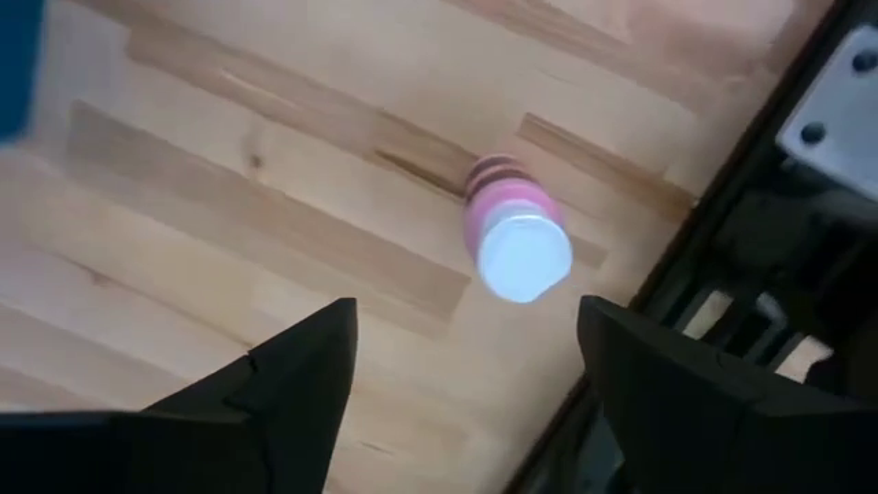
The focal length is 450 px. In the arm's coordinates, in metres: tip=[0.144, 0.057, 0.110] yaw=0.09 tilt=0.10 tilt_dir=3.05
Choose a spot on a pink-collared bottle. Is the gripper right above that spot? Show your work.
Pink-collared bottle: at (519, 247)
Spot straight below the gripper: (481, 282)
Offset right in the image ≈ 0.010 m
Offset up in the image ≈ 0.010 m
Image right, in the arm's axes = (cos(yaw), sin(yaw)) = (cos(0.09), sin(0.09)) = (0.996, 0.090)
Image up, in the arm's axes = (-sin(yaw), cos(yaw)) = (-0.090, 0.996)
Move = offset right × image right + offset up × image up = 0.010 × (0.996, 0.090) + 0.010 × (-0.090, 0.996) = (0.009, 0.011) m
Goal = tip + move = (0.144, 0.057) + (0.009, 0.011) = (0.153, 0.068) m
Distance to move = √(0.009² + 0.011²) = 0.014 m
Lined up (within 0.02 m)? 0.014 < 0.02, so yes
